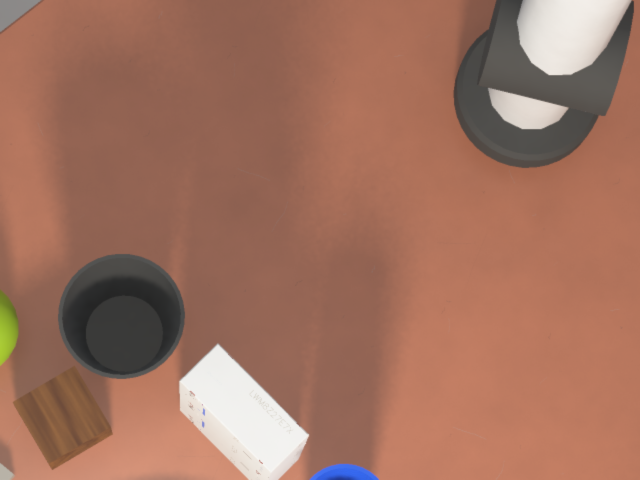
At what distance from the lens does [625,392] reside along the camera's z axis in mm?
2036

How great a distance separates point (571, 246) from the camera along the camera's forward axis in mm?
2053

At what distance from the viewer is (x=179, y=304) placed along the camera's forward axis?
1937mm

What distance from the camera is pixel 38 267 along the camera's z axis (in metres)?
2.030

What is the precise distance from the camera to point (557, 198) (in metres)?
2.060

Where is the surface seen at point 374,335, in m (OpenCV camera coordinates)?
(0.041, 0.073, 2.034)

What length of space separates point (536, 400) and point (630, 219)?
0.159m

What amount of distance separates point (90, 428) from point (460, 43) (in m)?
0.419

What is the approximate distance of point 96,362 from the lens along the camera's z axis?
6.558ft

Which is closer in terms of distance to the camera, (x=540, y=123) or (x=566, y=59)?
(x=566, y=59)

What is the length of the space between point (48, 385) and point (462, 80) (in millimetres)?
391

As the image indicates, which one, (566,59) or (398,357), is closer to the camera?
(566,59)

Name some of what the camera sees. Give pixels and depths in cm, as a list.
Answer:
- cup (121, 316): 202.3 cm

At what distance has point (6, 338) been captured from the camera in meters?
1.967

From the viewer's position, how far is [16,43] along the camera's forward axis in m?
2.060

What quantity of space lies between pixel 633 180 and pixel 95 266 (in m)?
0.428

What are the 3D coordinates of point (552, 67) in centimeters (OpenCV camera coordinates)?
(16.1, -12.0, 185.5)
